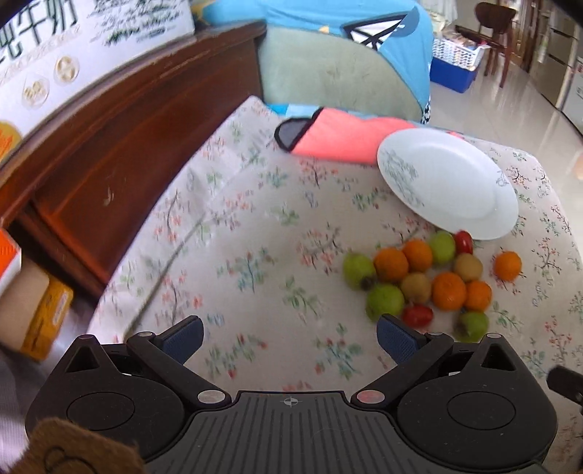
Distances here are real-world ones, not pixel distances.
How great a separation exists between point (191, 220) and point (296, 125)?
21.2cm

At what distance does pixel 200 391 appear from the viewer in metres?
0.06

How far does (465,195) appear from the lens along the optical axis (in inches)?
11.26

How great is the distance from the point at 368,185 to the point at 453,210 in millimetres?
107

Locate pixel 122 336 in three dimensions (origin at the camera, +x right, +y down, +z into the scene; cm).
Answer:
(-15.3, 7.6, 20.3)

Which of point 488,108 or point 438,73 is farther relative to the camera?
point 438,73

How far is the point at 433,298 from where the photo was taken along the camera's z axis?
0.677 feet

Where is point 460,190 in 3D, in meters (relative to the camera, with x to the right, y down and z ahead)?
(0.212, -0.077, 0.291)

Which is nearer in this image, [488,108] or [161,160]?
[161,160]

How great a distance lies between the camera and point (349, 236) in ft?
0.87

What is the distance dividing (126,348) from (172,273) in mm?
189

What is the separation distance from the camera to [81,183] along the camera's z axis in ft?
0.61

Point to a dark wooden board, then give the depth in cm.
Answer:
(109, 146), 20.3 cm

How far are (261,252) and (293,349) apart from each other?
0.10 meters

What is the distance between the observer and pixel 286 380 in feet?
0.63

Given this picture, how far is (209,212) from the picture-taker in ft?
1.00

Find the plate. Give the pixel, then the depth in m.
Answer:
(447, 182), 0.299 m

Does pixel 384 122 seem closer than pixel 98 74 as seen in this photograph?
No

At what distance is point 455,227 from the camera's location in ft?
0.81
